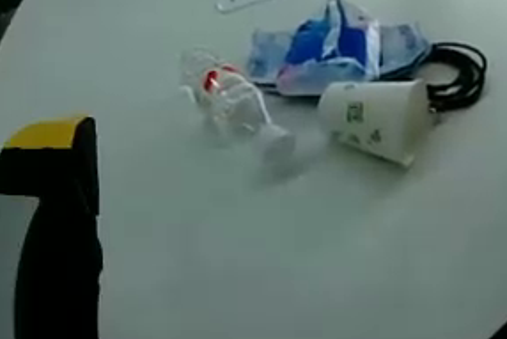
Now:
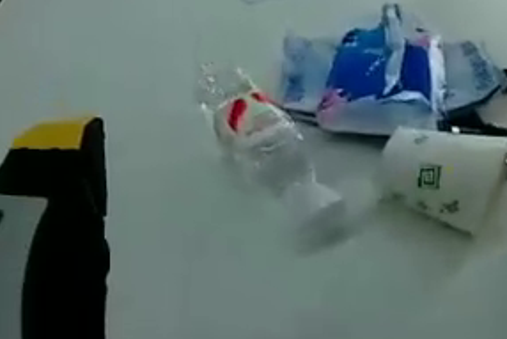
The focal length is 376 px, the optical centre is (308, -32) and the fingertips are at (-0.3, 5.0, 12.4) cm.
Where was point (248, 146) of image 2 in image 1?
[221, 103]
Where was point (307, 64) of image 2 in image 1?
[271, 52]
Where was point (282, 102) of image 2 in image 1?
[249, 76]
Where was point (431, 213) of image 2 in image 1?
[363, 147]
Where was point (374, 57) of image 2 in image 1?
[321, 38]
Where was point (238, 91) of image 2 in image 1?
[212, 67]
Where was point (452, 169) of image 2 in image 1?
[372, 105]
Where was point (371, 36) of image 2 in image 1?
[320, 24]
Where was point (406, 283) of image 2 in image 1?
[348, 204]
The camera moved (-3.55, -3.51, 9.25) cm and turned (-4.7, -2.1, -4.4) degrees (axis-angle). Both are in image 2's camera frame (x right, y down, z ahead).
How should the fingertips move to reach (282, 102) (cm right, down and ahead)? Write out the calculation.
In image 1: (249, 76)
Lens distortion: small
Corrected for the turn = (249, 76) rotated by (4.7, 2.1, 4.4) degrees = (257, 39)
Shift in y = 39 - 102 = -63 px
Pixels from centre = 39 - (-32) = 71 px
Depth = (focal length * move down - pixels from centre * move ahead) / shift = (376 * (-3.51) - 71 * 9.25) / (-63) = (-1319.76 - 656.75) / (-63) = -1976.51 / (-63) = 31.4 cm
Right of the camera: about -2.2 cm
Down from the camera: about 11.7 cm
From the fingertips = (right, down, depth) - fingertips = (-2.2, 11.7, 31.4) - (-0.3, 5.0, 12.4) = (-1.9, 6.7, 19.0) cm
Between the fingers? no
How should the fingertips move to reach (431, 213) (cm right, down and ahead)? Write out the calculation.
In image 1: (363, 147)
Lens distortion: too large to triangulate
Estimated depth: about 19.8 cm
Right of the camera: about 8.1 cm
Down from the camera: about 16.1 cm
From the fingertips = (right, down, depth) - fingertips = (8.1, 16.1, 19.8) - (-0.3, 5.0, 12.4) = (8.4, 11.1, 7.4) cm
Between the fingers? no
